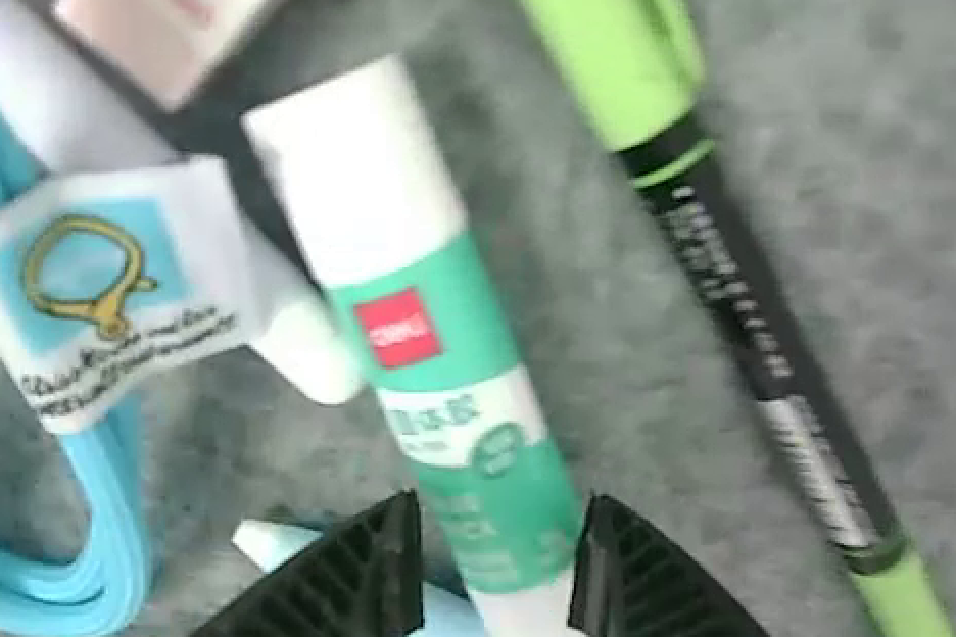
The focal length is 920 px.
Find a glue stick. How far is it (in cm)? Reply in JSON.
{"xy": [346, 148], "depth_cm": 10.5}
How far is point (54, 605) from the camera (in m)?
0.137
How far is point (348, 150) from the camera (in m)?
0.105
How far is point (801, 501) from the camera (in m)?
0.144
